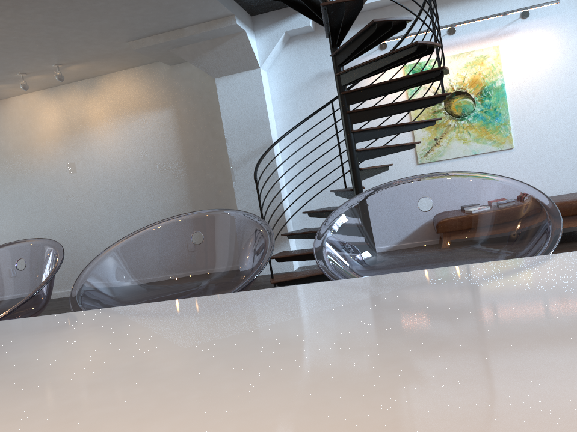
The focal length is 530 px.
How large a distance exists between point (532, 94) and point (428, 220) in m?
5.54

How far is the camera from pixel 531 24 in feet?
20.0

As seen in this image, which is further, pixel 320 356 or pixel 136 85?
pixel 136 85

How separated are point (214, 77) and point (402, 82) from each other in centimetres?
273

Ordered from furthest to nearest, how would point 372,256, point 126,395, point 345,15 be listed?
1. point 345,15
2. point 372,256
3. point 126,395

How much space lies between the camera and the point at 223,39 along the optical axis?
625cm

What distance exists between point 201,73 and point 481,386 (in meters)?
7.03

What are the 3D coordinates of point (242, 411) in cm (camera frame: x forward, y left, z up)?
(45, 4, -17)

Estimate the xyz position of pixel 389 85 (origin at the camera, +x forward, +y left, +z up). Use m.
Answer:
(4.92, -0.93, 1.21)

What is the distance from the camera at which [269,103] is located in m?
6.74

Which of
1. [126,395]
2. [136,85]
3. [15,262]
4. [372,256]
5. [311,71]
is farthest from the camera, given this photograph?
[136,85]

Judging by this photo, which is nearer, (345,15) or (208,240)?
(208,240)

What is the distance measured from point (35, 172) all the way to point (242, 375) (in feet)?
26.6

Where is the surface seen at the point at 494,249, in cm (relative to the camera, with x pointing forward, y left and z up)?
(126, -49, -8)

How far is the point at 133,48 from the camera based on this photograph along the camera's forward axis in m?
6.15

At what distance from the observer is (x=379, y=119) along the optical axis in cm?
656

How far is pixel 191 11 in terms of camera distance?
549 cm

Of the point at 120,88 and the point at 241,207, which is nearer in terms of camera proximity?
the point at 241,207

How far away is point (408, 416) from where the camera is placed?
0.39 meters

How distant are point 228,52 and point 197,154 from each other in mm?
1458

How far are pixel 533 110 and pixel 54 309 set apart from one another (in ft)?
20.8

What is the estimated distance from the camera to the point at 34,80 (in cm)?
707

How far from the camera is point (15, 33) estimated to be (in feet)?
17.4
